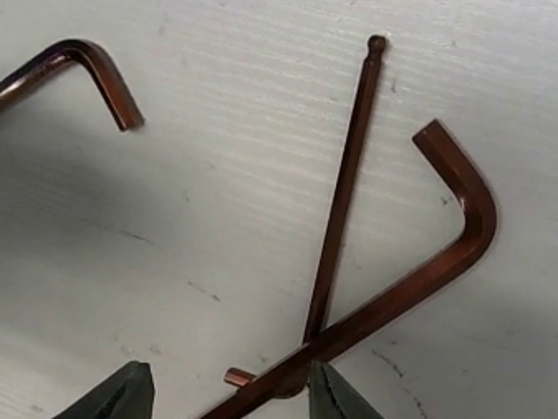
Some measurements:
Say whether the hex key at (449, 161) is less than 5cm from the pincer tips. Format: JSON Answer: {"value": false}
